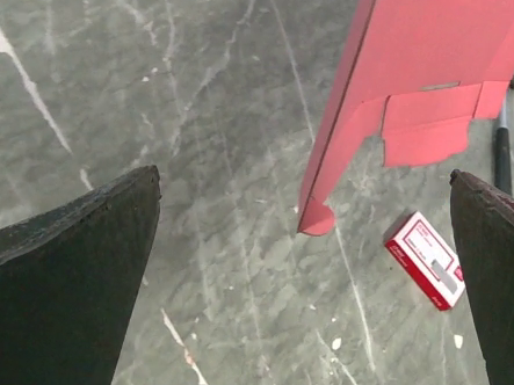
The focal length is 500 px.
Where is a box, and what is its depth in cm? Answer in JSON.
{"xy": [418, 247], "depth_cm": 38.7}
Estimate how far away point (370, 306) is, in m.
0.362
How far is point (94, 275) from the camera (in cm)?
10.6
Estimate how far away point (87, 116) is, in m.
0.328
